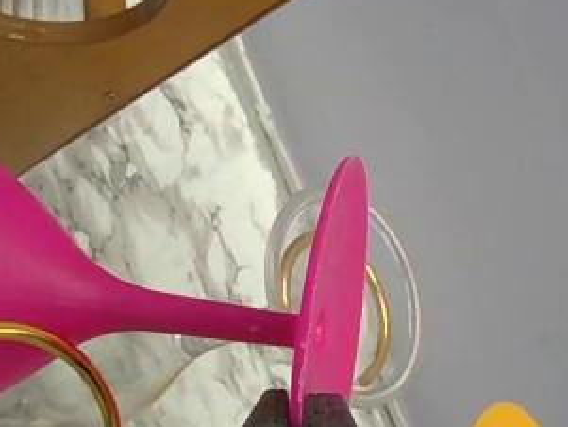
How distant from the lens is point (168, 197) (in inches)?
23.14

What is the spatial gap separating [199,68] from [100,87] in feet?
0.963

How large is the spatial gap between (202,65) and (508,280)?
318mm

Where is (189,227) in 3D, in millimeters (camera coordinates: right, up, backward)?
(-73, -12, -595)

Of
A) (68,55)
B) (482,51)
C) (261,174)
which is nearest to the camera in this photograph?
(68,55)

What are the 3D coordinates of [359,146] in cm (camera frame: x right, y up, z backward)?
(6.8, 5.8, -67.0)

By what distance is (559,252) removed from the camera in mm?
586

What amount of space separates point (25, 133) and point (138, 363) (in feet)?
0.615

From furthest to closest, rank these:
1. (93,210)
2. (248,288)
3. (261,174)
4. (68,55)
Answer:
(261,174)
(248,288)
(93,210)
(68,55)

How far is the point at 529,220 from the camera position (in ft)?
1.949

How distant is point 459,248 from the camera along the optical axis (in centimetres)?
63.9

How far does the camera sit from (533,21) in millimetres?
551

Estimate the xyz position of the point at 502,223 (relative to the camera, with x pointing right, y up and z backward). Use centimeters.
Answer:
(18.2, -0.9, -60.9)

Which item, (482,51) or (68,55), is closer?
(68,55)

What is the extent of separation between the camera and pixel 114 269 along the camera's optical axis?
1.749 feet

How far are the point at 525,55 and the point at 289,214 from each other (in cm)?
23.6

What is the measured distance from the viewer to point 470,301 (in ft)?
2.125

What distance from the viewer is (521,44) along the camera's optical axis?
1.836ft

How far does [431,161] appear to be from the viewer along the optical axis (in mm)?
632

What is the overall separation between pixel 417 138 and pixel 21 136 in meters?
0.336

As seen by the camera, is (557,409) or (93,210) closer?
(93,210)

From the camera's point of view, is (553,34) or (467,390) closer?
(553,34)

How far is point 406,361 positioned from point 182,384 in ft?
0.800
